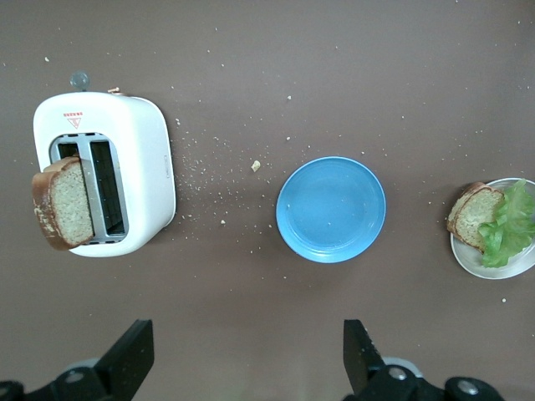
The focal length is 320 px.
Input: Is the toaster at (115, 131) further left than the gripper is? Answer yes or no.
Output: yes
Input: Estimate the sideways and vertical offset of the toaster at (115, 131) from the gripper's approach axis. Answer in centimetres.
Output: left 18.7 centimetres; up 13.3 centimetres
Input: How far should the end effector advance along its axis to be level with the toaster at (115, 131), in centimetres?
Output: about 25.8 centimetres
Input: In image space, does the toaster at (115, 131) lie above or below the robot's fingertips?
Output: above
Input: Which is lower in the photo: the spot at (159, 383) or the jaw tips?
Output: the spot at (159, 383)
